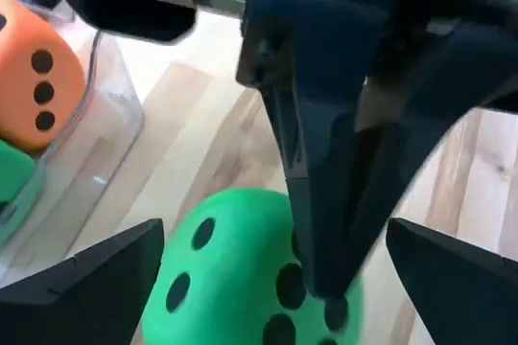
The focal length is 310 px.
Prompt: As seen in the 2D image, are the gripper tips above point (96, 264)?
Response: yes

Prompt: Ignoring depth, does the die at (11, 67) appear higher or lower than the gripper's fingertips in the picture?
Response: higher

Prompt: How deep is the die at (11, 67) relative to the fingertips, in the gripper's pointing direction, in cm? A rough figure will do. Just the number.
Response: 11

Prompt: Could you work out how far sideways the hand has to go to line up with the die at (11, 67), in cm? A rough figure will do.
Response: left: 16

